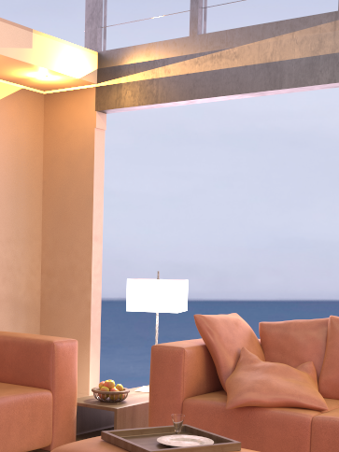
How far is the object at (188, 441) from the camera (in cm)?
347.3
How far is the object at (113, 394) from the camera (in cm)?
509.2
